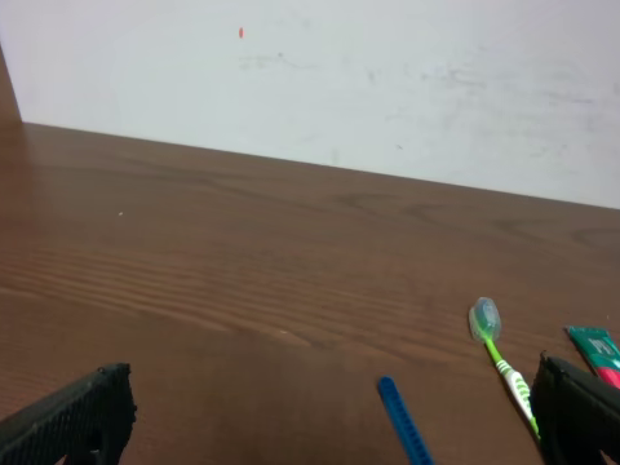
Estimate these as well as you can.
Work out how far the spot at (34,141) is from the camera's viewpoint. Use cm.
Around 61.3 cm
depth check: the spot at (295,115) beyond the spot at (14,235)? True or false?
True
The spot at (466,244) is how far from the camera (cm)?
Around 46.9 cm
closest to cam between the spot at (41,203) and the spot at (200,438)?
The spot at (200,438)
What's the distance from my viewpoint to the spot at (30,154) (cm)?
Around 57.5 cm
